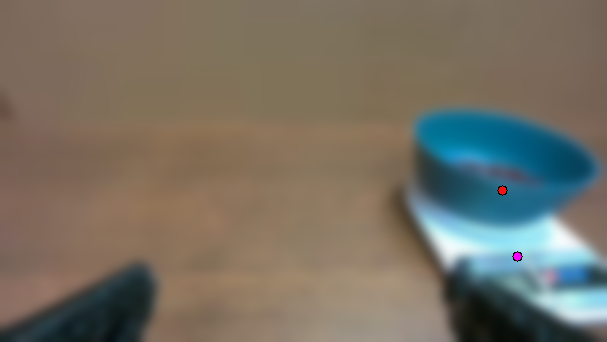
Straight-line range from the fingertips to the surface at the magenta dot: 28.9 cm.
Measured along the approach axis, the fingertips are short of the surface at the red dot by 15.6 cm.
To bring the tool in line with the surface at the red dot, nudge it right.
